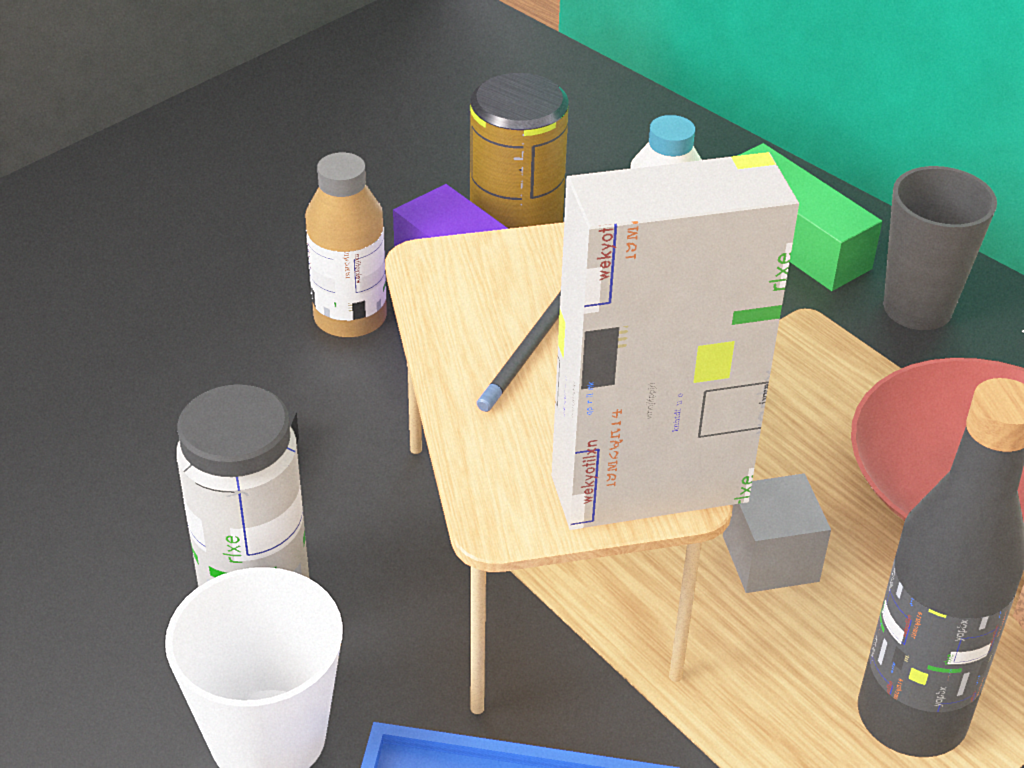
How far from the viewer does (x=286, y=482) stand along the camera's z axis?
85.3 centimetres

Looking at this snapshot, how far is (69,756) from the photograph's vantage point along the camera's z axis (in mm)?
871

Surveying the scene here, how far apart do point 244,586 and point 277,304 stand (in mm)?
327

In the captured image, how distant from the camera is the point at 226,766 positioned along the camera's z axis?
2.805ft

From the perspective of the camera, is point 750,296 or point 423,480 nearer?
point 750,296

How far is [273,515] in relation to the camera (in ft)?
2.81

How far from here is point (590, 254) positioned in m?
0.68

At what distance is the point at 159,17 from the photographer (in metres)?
1.28

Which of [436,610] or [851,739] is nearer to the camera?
[851,739]

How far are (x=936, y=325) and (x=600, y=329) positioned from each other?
492mm

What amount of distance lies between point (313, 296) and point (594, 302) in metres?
0.45

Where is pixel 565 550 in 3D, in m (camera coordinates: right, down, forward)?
(0.025, 0.079, 0.786)

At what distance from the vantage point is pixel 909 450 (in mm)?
1040

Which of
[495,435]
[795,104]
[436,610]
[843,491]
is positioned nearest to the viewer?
[495,435]

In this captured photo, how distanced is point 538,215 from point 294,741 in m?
0.45

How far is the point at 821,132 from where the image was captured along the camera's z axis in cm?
150.1

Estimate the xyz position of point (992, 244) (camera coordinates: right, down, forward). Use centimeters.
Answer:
(41.1, -11.9, 142.3)
